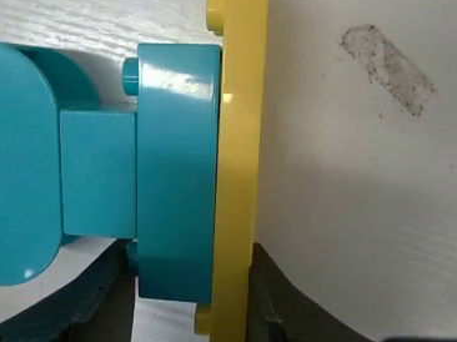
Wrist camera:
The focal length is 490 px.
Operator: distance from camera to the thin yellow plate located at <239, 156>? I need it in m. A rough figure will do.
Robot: 0.11 meters
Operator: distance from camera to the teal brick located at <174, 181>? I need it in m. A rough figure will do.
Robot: 0.12 meters
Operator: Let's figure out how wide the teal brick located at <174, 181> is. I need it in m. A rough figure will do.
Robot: 0.02 meters
